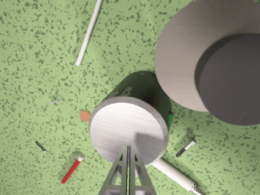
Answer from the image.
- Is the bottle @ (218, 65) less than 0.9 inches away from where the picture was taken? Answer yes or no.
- No.
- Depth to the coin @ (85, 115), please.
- ~28.2 centimetres.
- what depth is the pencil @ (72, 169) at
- ~32.3 centimetres.
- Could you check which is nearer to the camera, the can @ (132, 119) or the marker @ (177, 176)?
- The can.
